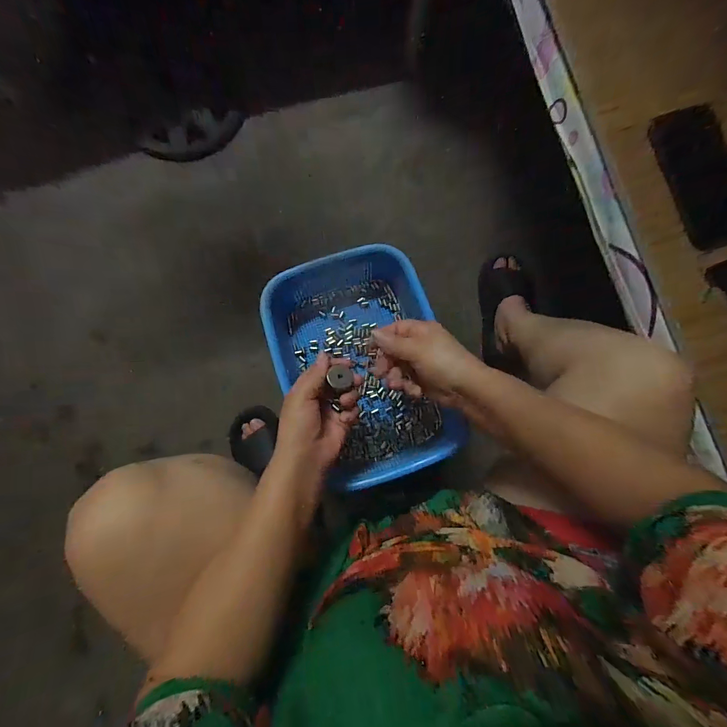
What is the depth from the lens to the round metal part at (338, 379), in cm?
39.6
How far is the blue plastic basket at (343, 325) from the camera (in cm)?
49.3
